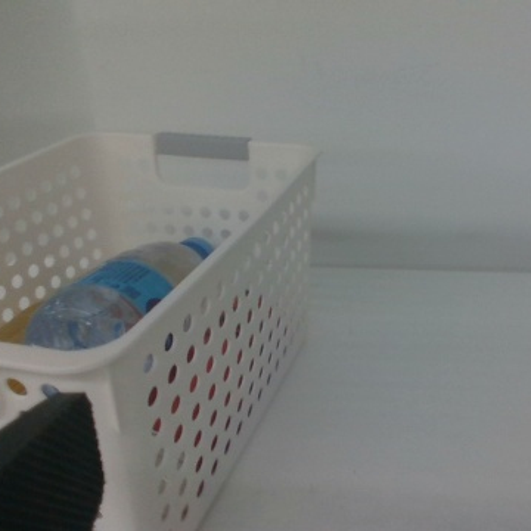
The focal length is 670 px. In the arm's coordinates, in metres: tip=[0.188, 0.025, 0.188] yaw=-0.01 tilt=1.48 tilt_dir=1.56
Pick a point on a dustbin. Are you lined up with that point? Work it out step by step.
Dustbin: at (235, 319)
Spot straight below the gripper: below the image
Gap right in the image ≈ -0.050 m
Gap up in the image ≈ 0.184 m
Image right, in the arm's axes = (cos(yaw), sin(yaw)) = (cos(-0.01), sin(-0.01)) = (1.000, -0.010)
Image up, in the arm's axes = (-sin(yaw), cos(yaw)) = (0.010, 1.000)
Move = gap right × image right + gap up × image up = -0.050 × (1.000, -0.010) + 0.184 × (0.010, 1.000) = (-0.048, 0.184) m
New position = tip + move = (0.188, 0.025) + (-0.048, 0.184) = (0.140, 0.209) m
Distance to move = √((-0.048)² + 0.184²) = 0.190 m
Lined up (within 0.02 m)? 0.190 ≥ 0.02, so no
